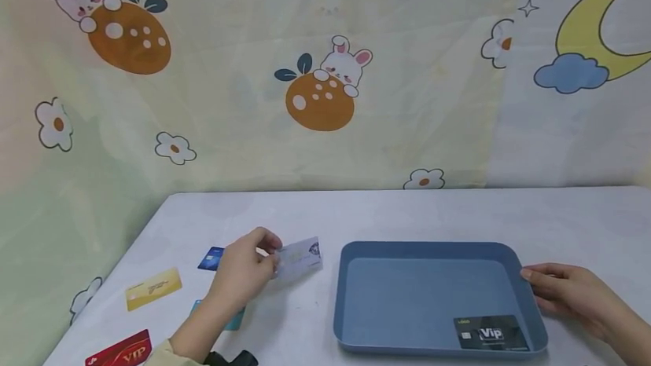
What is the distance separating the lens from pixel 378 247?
59.1 cm

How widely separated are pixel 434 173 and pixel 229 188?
45.1 cm

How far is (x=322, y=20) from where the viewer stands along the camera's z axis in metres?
0.57

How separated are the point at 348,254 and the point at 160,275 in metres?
0.33

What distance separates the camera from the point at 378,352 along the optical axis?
0.51 meters

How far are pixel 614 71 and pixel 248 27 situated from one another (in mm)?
601

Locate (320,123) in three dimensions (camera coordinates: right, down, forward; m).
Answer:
(-0.009, -0.129, 0.702)

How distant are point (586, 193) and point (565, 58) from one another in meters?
0.30

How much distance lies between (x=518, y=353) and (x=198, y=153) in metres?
0.66

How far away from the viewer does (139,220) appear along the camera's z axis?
779 mm

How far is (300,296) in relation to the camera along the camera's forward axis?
0.60 m

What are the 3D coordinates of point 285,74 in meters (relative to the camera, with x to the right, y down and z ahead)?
(-0.072, -0.218, 0.652)

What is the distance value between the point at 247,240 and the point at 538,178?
58.9cm

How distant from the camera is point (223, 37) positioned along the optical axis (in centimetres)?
60.8

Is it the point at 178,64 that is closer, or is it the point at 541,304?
the point at 541,304

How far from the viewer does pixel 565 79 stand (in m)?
0.59

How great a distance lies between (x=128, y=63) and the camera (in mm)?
638

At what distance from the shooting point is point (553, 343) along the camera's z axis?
0.48 metres

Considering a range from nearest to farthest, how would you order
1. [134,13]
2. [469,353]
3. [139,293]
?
[469,353]
[134,13]
[139,293]

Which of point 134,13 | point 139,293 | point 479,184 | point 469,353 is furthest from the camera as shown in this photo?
point 479,184

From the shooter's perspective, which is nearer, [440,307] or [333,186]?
[440,307]

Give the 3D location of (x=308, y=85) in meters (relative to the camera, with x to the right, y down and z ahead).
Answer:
(-0.032, -0.199, 0.663)
